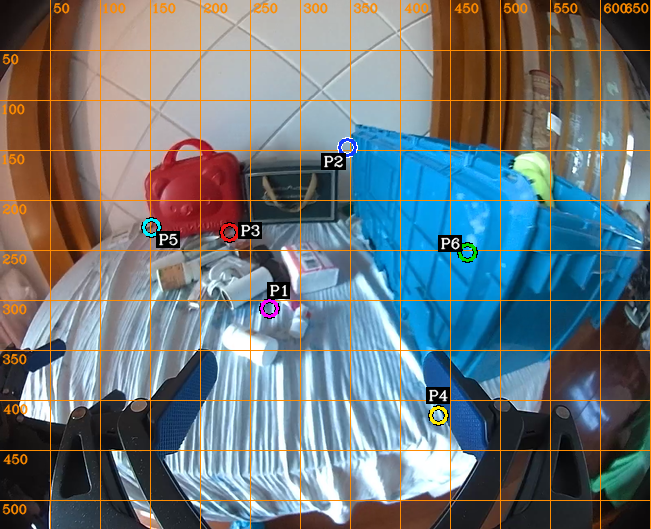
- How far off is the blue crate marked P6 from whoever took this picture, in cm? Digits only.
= 17
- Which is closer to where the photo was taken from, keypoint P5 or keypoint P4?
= keypoint P4
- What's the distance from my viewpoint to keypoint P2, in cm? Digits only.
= 86
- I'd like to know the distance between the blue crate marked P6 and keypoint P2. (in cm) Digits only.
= 84
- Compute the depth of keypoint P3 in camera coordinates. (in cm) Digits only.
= 66
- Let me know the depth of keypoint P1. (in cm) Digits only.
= 46
